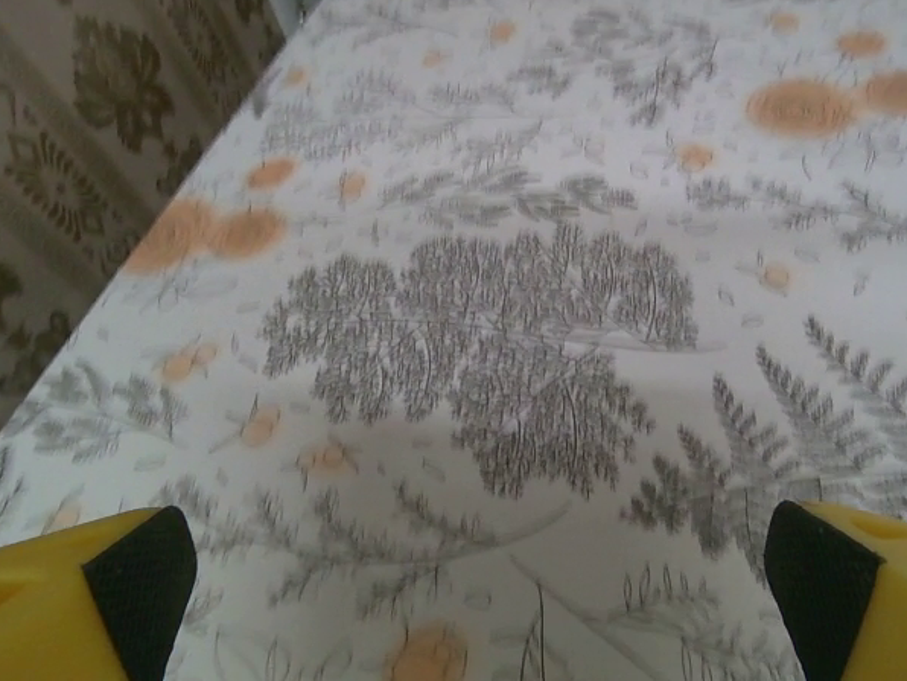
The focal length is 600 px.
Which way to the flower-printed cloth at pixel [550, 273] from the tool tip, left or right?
right

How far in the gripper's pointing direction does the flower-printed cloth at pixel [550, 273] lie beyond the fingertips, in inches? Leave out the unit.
5.2

